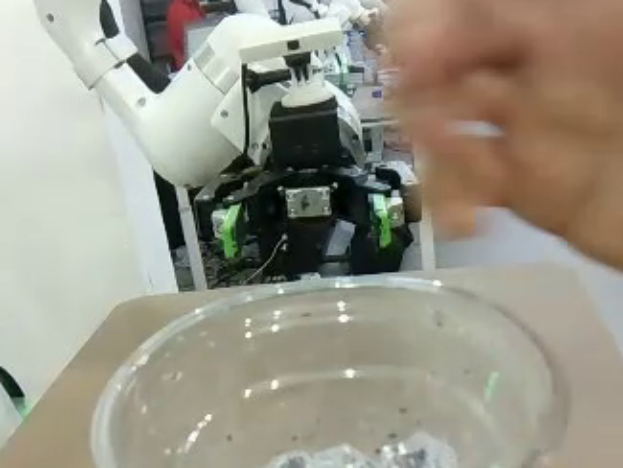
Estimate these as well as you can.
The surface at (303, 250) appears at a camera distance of 46.8 cm.
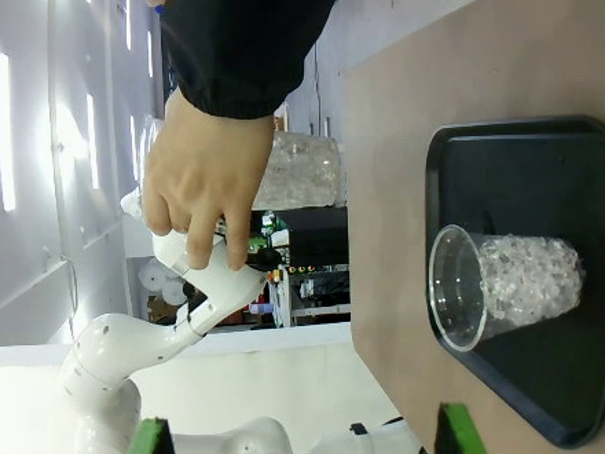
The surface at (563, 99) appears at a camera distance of 37.9 cm.
